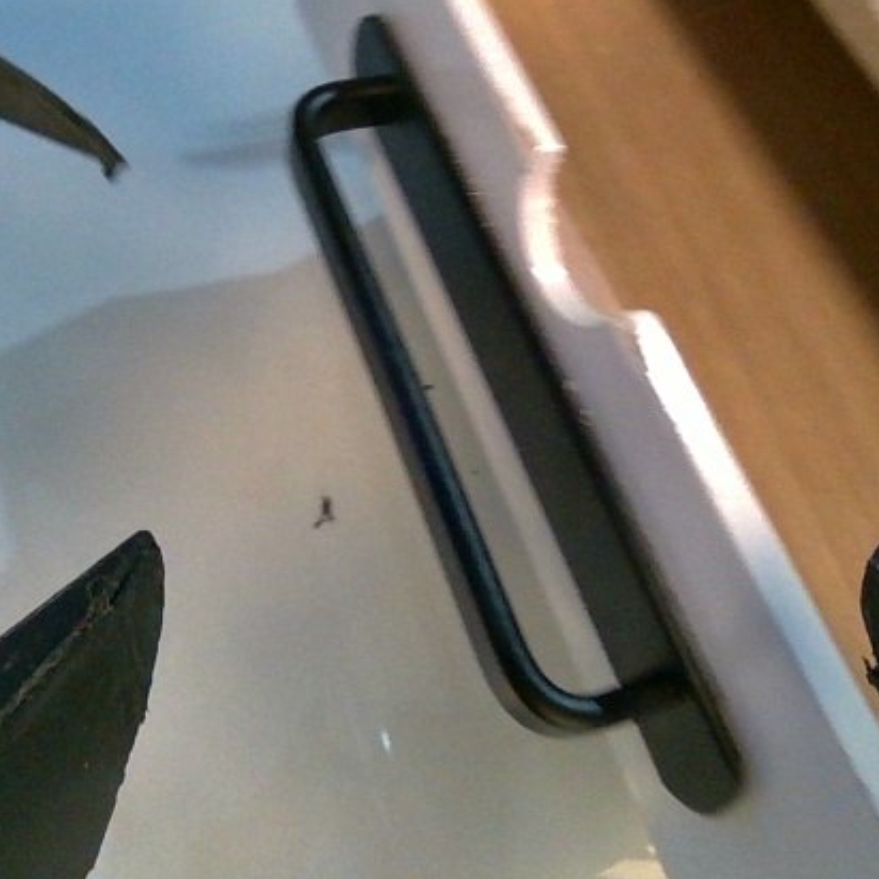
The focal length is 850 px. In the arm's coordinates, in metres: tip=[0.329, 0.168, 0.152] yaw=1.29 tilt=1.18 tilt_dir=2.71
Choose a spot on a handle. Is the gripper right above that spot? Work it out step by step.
Handle: pixel (401, 411)
Spot straight below the gripper: (228, 836)
Offset right in the picture ≈ 0.000 m
Offset up in the picture ≈ 0.054 m
Picture right, in the arm's axes = (cos(yaw), sin(yaw)) = (cos(1.29), sin(1.29)) = (0.277, 0.961)
Picture up, in the arm's axes = (-sin(yaw), cos(yaw)) = (-0.961, 0.277)
Move = offset right × picture right + offset up × picture up = 0.000 × (0.277, 0.961) + 0.054 × (-0.961, 0.277) = (-0.052, 0.015) m
Target = tip + move = (0.329, 0.168) + (-0.052, 0.015) = (0.277, 0.183) m
Distance to move = √((-0.052)² + 0.015²) = 0.054 m
Lined up (within 0.02 m)? 0.054 ≥ 0.02, so no
